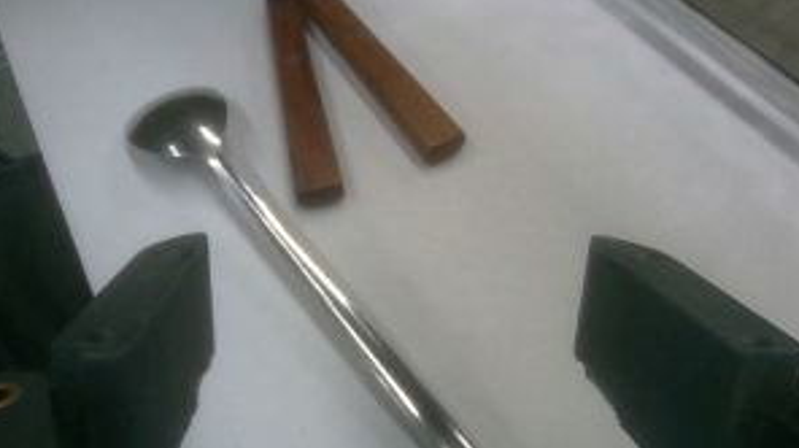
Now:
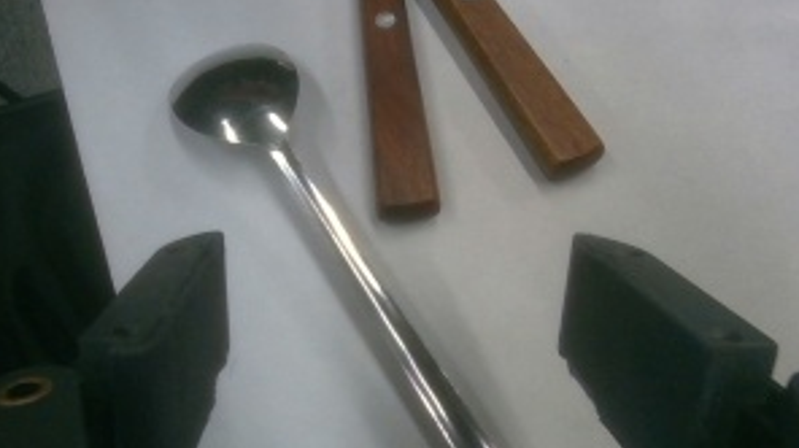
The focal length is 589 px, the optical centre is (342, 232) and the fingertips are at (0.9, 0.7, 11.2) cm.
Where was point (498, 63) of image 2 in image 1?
[381, 82]
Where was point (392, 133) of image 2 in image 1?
[305, 140]
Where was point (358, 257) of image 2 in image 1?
[286, 236]
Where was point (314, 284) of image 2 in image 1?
[252, 262]
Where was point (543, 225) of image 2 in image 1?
[426, 197]
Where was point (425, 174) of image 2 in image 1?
[330, 167]
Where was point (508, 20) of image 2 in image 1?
[387, 51]
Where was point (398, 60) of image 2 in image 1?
[305, 87]
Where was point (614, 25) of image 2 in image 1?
[468, 48]
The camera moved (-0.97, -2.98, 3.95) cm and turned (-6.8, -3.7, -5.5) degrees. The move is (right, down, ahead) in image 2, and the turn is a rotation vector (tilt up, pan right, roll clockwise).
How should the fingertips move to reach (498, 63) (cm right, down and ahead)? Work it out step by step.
In image 1: (381, 82)
Lens distortion: small
With the camera's turn undone = (381, 82) rotated by (6.8, 3.7, 5.5) degrees = (440, 10)
Disparity in x = 440 - 498 = -58 px
Pixels from centre = 440 - 342 = 98 px
Depth = (focal length * move right - pixels from centre * move ahead) / disparity = (589 * (-0.97) - 98 * 3.95) / (-58) = (-571.33 - 387.1) / (-58) = -958.43 / (-58) = 16.5 cm
Right of the camera = (x - centre x) * depth / focal length = (498 - 342) * 16.5 / 589 = 4.4 cm
Down from the camera = (y - centre y) * depth / focal length = (63 - 232) * 16.5 / 589 = -4.7 cm
Offset = (right, down, depth) - fingertips = (4.4, -4.7, 16.5) - (0.9, 0.7, 11.2) = (3.5, -5.4, 5.3) cm
If I closed now, would that point be between the fingertips? no
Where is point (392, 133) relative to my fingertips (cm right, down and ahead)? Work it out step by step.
In image 1: (305, 140)
Lens distortion: small
With the camera's turn undone = (305, 140) rotated by (6.8, 3.7, 5.5) degrees = (355, 66)
Disparity in y = 66 - 133 = -67 px
Pixels from centre = 66 - 232 = -166 px
Depth = (focal length * move down - pixels from centre * move ahead) / disparity = (589 * (-2.98) - (-166) * 3.95) / (-67) = (-1755.22 - (-655.7)) / (-67) = -1099.52 / (-67) = 16.4 cm
Right of the camera = (x - centre x) * depth / focal length = (392 - 342) * 16.4 / 589 = 1.4 cm
Down from the camera = (y - centre y) * depth / focal length = (133 - 232) * 16.4 / 589 = -2.8 cm
Offset = (right, down, depth) - fingertips = (1.4, -2.8, 16.4) - (0.9, 0.7, 11.2) = (0.5, -3.5, 5.2) cm
If I closed now, would that point be between the fingertips? no
